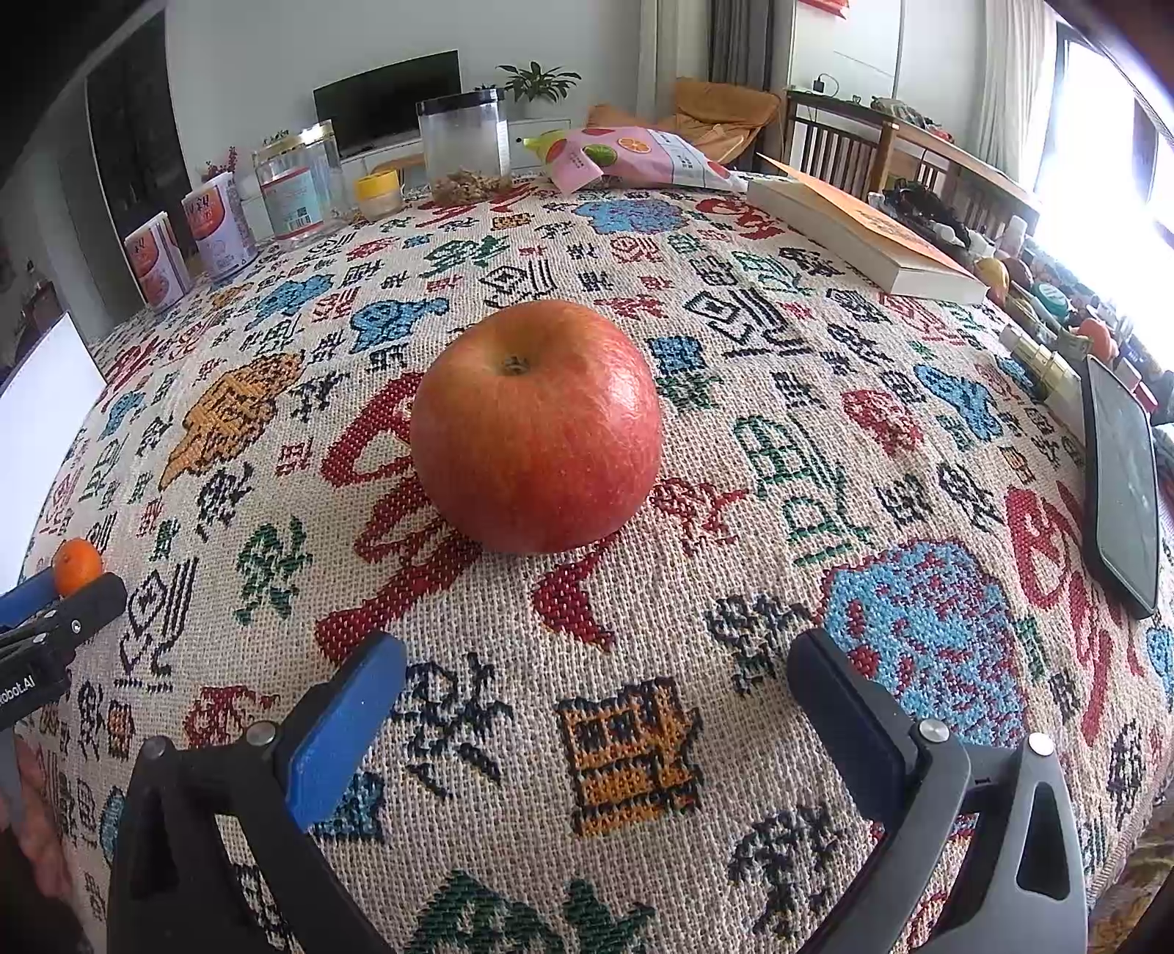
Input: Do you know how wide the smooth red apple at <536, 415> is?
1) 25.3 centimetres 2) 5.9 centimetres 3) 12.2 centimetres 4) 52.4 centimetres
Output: 2
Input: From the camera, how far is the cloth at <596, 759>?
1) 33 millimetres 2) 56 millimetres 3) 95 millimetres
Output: 3
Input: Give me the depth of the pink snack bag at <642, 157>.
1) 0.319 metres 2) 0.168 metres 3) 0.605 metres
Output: 1
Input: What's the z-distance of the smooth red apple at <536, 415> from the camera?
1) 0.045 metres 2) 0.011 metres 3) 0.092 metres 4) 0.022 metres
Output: 3
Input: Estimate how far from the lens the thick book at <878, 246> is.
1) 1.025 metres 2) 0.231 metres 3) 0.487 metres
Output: 2
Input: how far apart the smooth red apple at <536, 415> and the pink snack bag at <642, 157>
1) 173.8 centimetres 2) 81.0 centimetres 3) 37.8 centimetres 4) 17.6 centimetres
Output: 3
